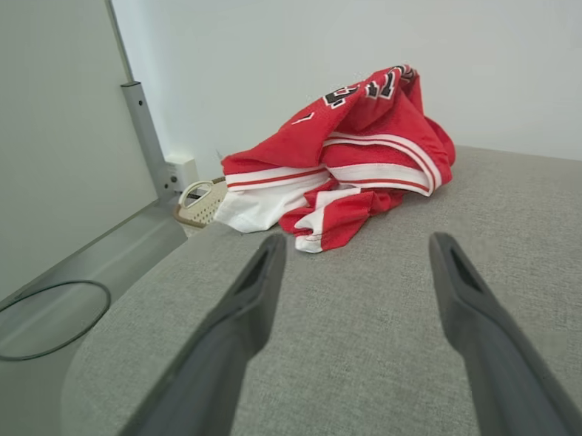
### Depth estimate for the point at x=8, y=414, please.
628 millimeters

### Which lies at the greater depth: the point at x=80, y=216 or the point at x=95, y=367?
the point at x=80, y=216

### More than 1000 millimeters between the camera and the point at x=6, y=197?
no

### Between the point at x=576, y=331 and the point at x=278, y=109, what's closest to the camera?
the point at x=576, y=331

### What is the distance between the point at x=317, y=79 and the point at x=6, y=197, measured point to point?
588 millimeters

### At what distance from the camera does the point at x=317, y=79 appear?
692 millimeters

